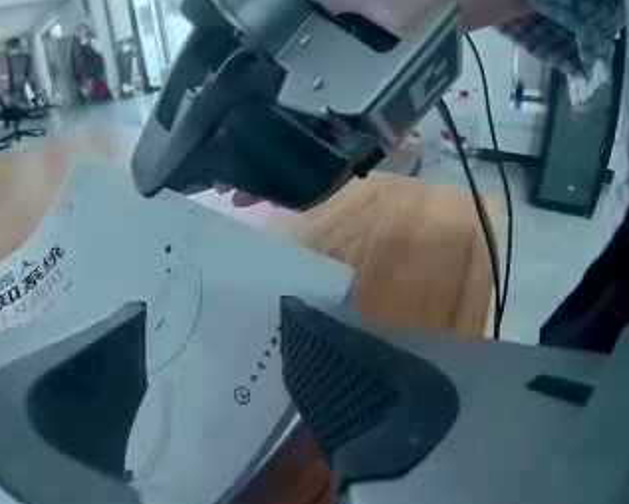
- Which is further off, pixel <459, 203> or pixel <141, 70>?
Options: pixel <459, 203> | pixel <141, 70>
- pixel <141, 70>
- Which is nearer to us in this shot, pixel <36, 387> or pixel <320, 409>?
Options: pixel <36, 387> | pixel <320, 409>
- pixel <36, 387>
- Tell me the distance between pixel <141, 70> and pixel <36, 387>.
Options: 4821 mm | 2403 mm
- 4821 mm
- Compute the depth of pixel <300, 401> in camera coordinates.
Options: 101 mm | 45 mm | 30 mm | 68 mm
- 101 mm
- Please report the distance between the lens and pixel <120, 88>.
Options: 3522 mm | 5076 mm
- 3522 mm
